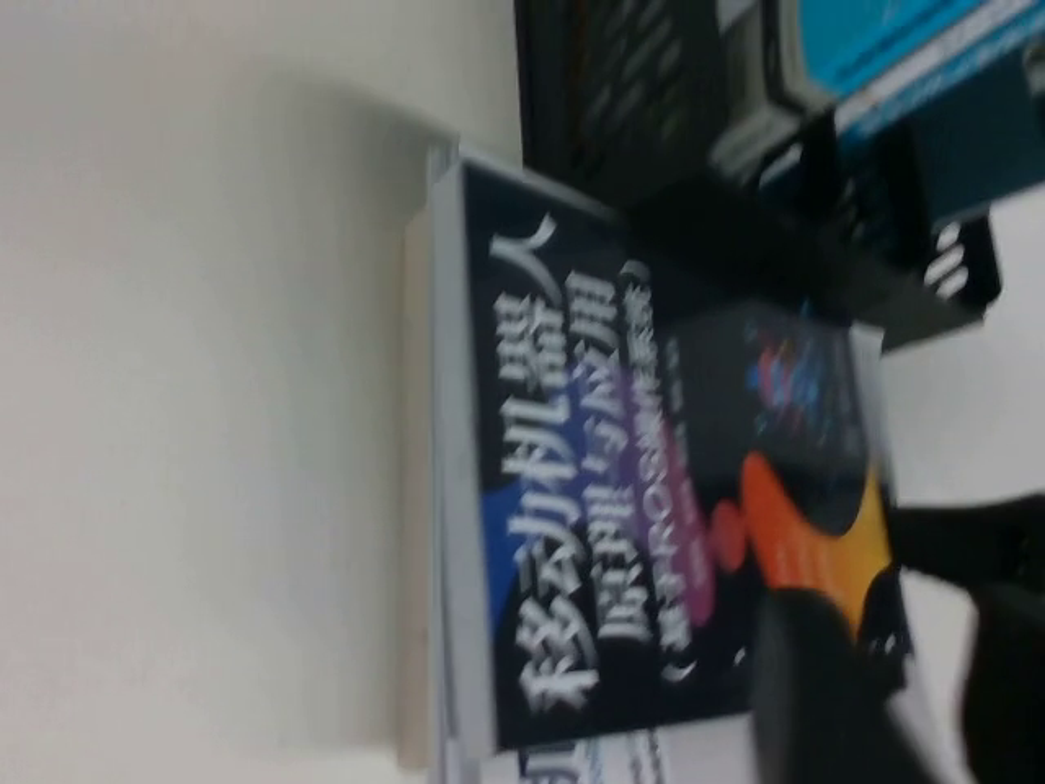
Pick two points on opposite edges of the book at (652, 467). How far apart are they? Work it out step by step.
Physical size ≈ 18.7 cm
Edge pixels: (628, 234), (680, 731)
Size in the image = √((680 - 628)² + (731 - 234)²) = 500 px
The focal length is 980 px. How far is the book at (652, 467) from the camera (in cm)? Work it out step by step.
Depth = focal length · physical size / size in the image = 980 · 18.7 / 500 = 36.7 cm
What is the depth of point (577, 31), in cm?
42.2
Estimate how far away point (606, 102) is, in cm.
40.6
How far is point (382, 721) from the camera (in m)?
0.314
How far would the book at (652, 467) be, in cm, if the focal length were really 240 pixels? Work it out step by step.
Depth = focal length · physical size / size in the image = 240 · 18.7 / 500 = 9.0 cm
